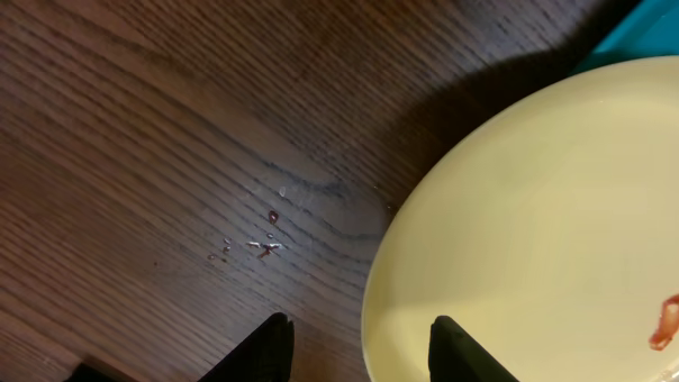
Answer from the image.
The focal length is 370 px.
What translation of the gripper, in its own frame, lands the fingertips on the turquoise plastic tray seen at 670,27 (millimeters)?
right by 112 mm, up by 72 mm, forward by 75 mm
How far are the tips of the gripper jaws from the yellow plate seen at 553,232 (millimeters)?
100 mm
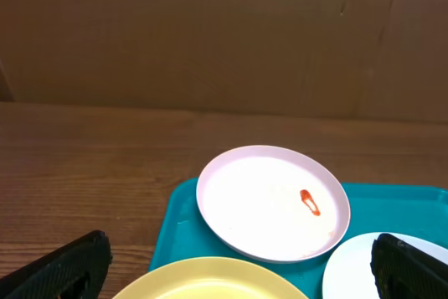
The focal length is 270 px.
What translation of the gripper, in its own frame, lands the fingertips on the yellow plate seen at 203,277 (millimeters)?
left by 33 mm, down by 136 mm, forward by 95 mm
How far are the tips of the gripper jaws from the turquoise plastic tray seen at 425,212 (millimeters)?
374 mm
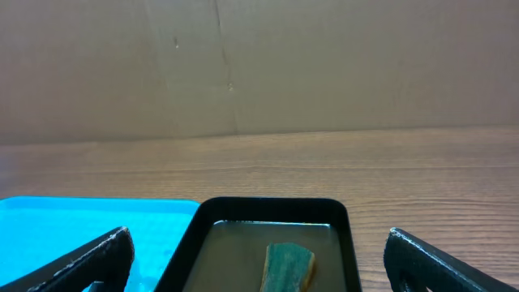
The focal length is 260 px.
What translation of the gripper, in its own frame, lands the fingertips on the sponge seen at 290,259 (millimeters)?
right by 34 mm, down by 148 mm, forward by 125 mm
